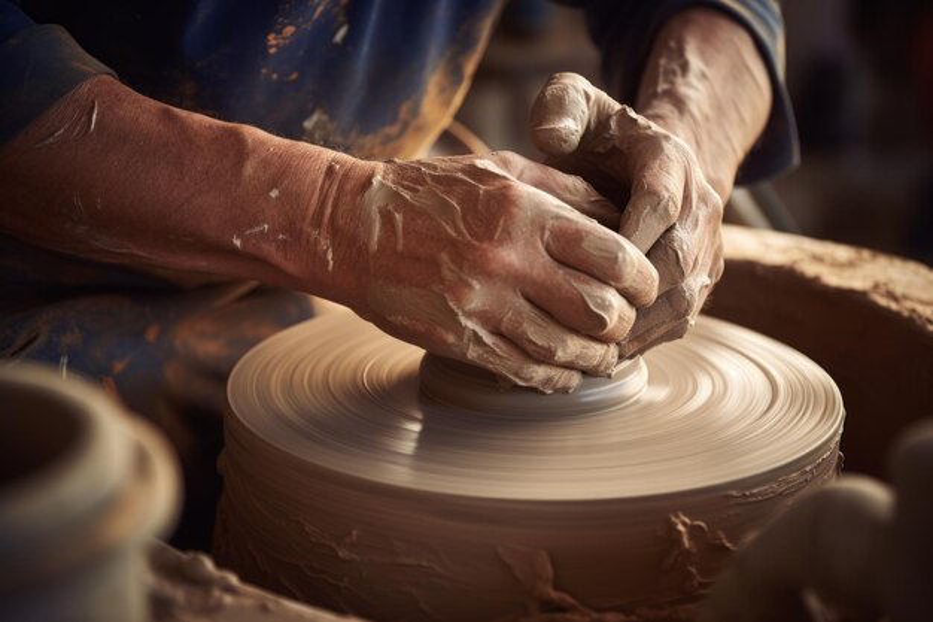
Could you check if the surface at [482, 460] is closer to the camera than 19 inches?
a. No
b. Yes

a. No

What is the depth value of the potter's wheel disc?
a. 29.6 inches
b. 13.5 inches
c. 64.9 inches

a. 29.6 inches

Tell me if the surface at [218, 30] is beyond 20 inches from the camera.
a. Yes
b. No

a. Yes

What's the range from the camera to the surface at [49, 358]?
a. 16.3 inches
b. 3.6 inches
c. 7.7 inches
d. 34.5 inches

d. 34.5 inches

